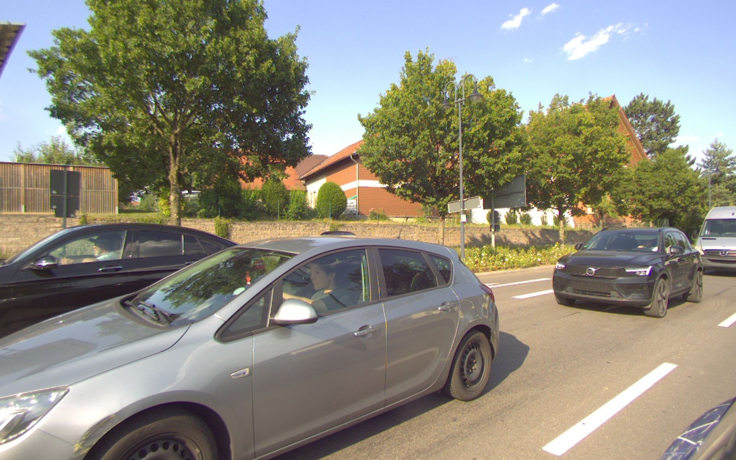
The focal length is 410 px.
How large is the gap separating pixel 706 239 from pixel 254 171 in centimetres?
1657

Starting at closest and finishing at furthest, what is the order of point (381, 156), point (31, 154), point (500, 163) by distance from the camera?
point (500, 163), point (381, 156), point (31, 154)

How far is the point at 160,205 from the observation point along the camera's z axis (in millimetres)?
23074

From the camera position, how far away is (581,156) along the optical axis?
72.2 ft

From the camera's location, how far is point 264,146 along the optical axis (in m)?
10.5

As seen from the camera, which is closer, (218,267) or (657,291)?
(218,267)

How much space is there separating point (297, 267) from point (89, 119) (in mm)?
10550

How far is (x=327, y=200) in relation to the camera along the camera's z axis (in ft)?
87.6

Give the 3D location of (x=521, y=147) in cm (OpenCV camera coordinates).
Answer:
(629, -325, 1715)

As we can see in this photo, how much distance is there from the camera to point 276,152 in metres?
10.8

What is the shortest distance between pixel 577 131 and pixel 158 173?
20.5 meters

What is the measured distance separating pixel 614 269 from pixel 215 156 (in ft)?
28.1

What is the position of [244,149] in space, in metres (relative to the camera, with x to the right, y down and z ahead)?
(-3.55, -2.21, 11.79)

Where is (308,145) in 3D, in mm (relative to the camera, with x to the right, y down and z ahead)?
(-1674, -2263, 11531)

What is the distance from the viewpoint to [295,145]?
10.8 m

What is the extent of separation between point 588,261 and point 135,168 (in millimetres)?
10711

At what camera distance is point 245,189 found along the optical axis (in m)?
24.9

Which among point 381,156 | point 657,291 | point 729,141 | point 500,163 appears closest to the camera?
point 657,291

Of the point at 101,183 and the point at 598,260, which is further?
the point at 101,183

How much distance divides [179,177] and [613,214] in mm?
37220

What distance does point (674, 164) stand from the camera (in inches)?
1089

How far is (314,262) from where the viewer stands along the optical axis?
291 cm

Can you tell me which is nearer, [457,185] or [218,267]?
[218,267]
